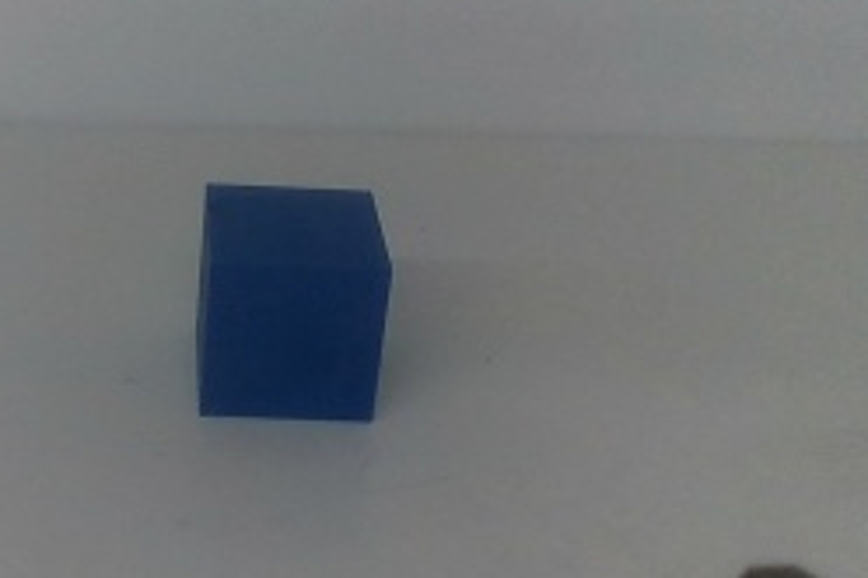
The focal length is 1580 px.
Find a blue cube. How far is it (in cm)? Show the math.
Location: (292, 299)
Endpoints: (289, 418), (298, 191)
Size in the image = √((298 - 289)² + (418 - 191)²) = 227 px
Real size ≈ 6.8 cm
Distance from the camera = focal length × real size / size in the image = 1580 × 6.8 / 227 = 47.3 cm
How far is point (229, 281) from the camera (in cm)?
43.7
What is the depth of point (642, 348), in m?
0.509
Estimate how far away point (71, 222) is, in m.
0.575
